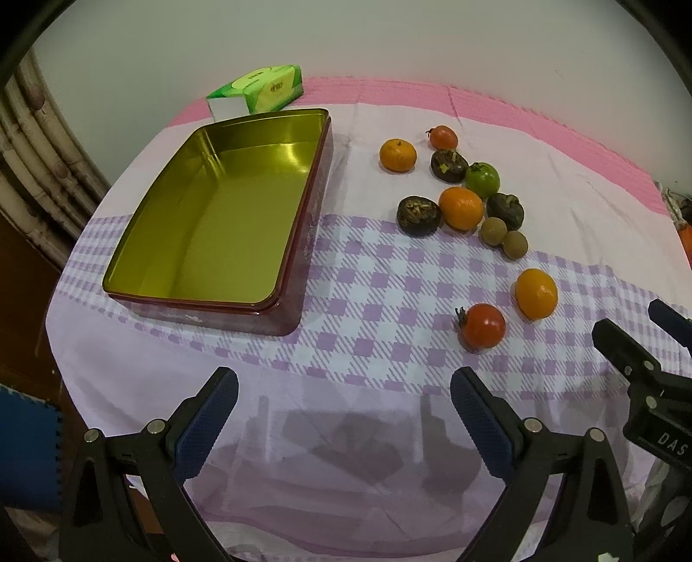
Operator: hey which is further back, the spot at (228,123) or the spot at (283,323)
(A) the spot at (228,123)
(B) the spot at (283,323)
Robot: (A)
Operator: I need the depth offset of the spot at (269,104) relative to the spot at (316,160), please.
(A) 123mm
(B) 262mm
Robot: (A)
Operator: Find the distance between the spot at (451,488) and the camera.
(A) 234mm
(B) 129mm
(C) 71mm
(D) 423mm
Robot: (B)
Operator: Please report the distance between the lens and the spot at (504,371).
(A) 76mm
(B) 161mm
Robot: (B)
